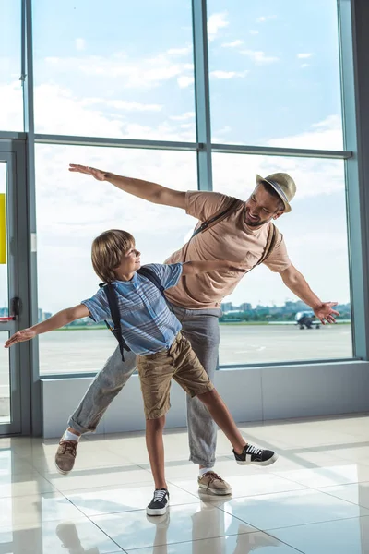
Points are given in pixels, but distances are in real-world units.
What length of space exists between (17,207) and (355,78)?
3004mm

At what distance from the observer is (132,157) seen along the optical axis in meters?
5.39

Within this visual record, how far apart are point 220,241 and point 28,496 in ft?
4.67

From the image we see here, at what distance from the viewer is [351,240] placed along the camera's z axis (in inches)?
235

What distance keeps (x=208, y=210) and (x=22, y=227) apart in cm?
224

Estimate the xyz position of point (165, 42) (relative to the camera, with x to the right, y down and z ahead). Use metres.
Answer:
(-0.15, -1.83, 5.52)

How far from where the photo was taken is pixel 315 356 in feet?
19.1

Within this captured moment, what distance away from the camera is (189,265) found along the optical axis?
3.00 m

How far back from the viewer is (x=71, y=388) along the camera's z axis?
484 centimetres

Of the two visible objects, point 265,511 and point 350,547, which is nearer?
point 350,547

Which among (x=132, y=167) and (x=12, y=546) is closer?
(x=12, y=546)

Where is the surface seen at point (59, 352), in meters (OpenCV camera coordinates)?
(-0.90, 0.54, 5.09)

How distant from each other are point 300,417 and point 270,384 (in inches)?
13.5

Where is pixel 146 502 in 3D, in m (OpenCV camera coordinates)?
(-0.16, 0.96, 3.03)

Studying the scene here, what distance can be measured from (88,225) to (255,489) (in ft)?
8.69

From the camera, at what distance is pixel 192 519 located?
109 inches

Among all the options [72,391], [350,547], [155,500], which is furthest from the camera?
[72,391]

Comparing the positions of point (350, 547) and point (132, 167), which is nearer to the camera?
point (350, 547)

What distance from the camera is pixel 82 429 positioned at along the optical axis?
123 inches

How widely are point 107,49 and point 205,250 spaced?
9.23 feet

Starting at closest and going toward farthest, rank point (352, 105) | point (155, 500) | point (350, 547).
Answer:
1. point (350, 547)
2. point (155, 500)
3. point (352, 105)

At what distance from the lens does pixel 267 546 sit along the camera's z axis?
7.97 ft

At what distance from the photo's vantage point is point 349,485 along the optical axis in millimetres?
3242
